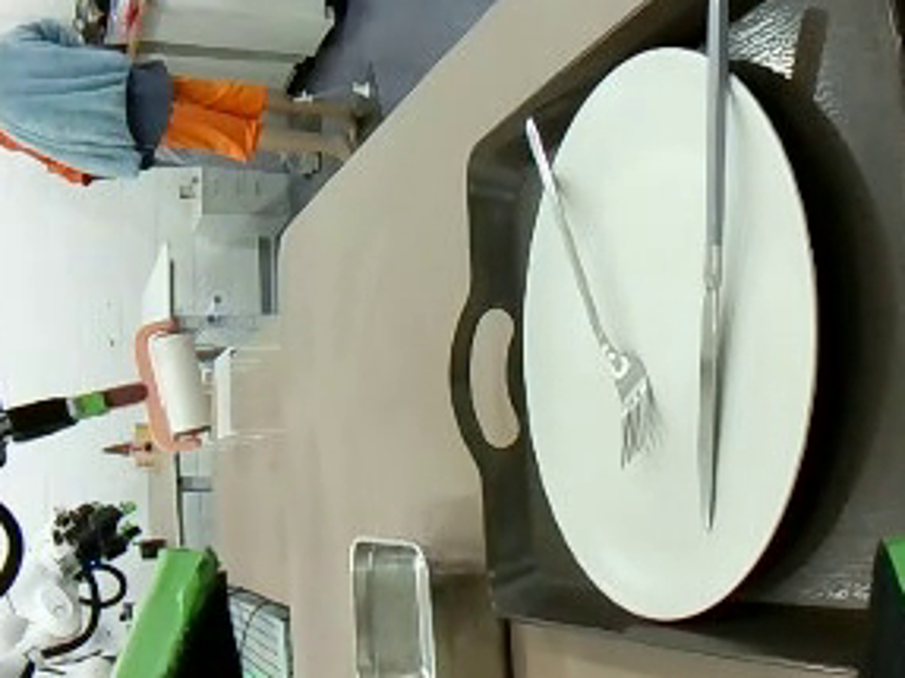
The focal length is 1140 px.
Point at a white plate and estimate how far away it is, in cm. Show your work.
Pixel: (629, 156)
Edges: (668, 52), (668, 619)
Size in pixels = 619 - 52 = 567 px
True size ~ 25.5 cm
Depth = focal length * true size / size in pixels = 1140 * 25.5 / 567 = 51.3 cm
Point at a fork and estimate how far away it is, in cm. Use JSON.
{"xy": [629, 376], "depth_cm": 54.6}
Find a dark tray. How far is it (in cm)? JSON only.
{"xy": [827, 14], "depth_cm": 43.8}
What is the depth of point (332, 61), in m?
4.21
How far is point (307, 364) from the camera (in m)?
1.21
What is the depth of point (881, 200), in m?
0.41
